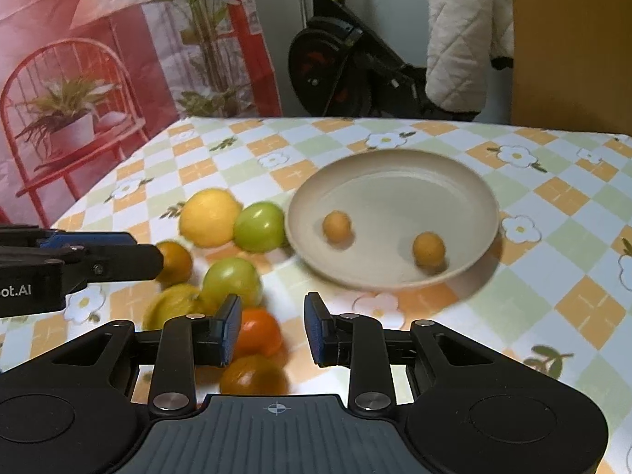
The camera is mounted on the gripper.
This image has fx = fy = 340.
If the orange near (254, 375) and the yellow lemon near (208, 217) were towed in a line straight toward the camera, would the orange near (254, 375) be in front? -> yes
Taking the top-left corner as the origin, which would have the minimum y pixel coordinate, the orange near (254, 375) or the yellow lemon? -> the yellow lemon
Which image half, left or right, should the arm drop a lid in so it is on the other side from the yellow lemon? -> right
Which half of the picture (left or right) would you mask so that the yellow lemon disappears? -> left
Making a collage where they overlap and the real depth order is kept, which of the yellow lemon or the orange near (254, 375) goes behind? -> the yellow lemon
